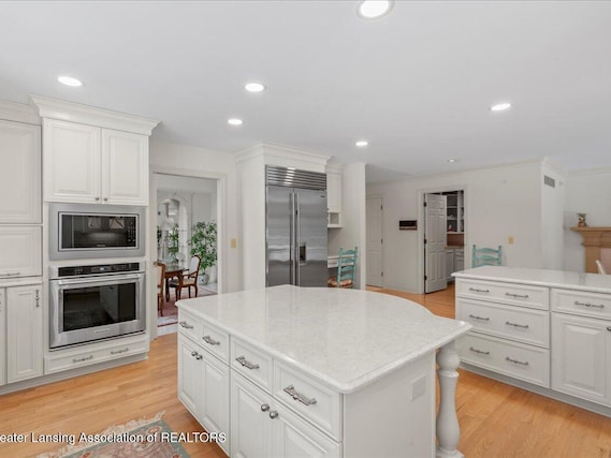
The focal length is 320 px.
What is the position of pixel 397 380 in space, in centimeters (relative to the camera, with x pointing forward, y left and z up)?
(127, -36, -59)

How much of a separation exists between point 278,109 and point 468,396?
283 cm

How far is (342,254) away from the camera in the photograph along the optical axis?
4.85 meters

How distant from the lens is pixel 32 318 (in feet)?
8.61

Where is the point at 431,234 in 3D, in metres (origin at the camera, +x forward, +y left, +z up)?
(6.76, -2.57, -0.11)

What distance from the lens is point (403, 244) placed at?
6.84 metres

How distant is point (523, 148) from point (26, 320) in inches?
228

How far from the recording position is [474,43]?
6.16ft

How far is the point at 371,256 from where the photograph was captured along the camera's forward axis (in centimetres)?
746

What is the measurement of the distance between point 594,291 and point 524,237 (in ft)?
10.7

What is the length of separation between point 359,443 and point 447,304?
5.17 meters

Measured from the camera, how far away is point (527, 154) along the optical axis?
4.80 m

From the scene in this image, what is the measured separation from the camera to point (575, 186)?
6213 millimetres

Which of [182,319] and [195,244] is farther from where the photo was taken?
[195,244]

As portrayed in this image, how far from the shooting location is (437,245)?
273 inches

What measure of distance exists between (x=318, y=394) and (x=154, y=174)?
3.43 m

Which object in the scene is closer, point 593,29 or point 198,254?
point 593,29

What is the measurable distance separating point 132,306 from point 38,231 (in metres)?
1.03

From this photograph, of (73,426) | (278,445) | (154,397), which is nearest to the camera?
(278,445)

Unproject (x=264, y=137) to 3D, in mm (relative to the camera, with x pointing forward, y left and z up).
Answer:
(3737, 478, 1058)

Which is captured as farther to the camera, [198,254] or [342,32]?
[198,254]

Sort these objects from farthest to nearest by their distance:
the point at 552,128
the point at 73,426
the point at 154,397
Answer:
the point at 552,128 → the point at 154,397 → the point at 73,426

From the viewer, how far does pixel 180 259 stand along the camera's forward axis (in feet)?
24.1
